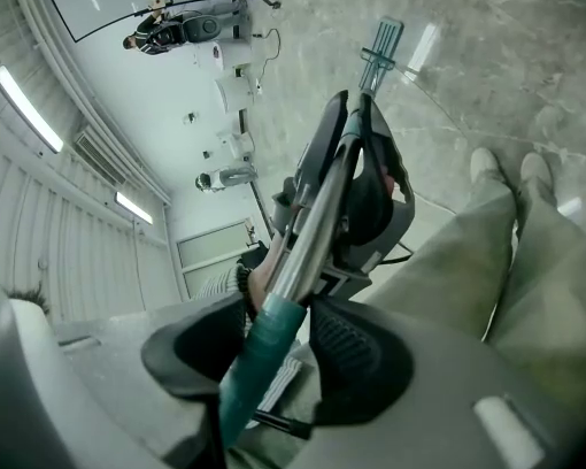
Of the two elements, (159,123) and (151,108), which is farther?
(159,123)

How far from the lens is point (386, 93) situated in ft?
1.91

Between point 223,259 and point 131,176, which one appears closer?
point 131,176

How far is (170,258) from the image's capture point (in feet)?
13.31

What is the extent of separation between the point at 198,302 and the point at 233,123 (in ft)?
14.08

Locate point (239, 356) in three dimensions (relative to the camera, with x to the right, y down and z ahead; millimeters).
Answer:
(-29, 72, 89)

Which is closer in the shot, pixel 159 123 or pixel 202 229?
pixel 159 123

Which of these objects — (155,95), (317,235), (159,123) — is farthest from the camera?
(159,123)

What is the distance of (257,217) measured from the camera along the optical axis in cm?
494.4

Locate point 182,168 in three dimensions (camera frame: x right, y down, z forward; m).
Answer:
(-2.966, -1.713, 3.861)

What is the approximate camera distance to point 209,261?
452.9cm

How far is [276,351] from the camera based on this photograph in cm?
8.7

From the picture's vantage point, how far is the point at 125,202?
2314mm

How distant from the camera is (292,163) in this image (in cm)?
199.0

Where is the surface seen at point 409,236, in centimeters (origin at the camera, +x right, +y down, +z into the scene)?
(59.5, 2.3, 81.5)

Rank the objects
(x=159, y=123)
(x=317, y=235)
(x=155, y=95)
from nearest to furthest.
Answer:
(x=317, y=235), (x=155, y=95), (x=159, y=123)

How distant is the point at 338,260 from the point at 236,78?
3395mm

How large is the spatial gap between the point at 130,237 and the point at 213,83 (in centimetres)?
343.9

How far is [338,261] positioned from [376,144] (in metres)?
0.10

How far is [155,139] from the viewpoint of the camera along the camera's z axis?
2.71m

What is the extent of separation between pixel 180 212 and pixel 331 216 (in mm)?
5518

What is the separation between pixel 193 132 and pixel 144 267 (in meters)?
3.12

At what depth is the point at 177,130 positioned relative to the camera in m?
2.80
